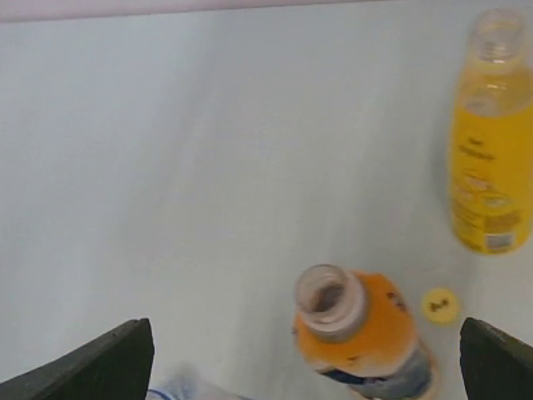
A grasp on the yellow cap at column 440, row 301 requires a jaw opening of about 1.1 inches.
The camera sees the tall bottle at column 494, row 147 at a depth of 12.2 inches.
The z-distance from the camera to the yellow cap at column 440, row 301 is 16.9 inches.
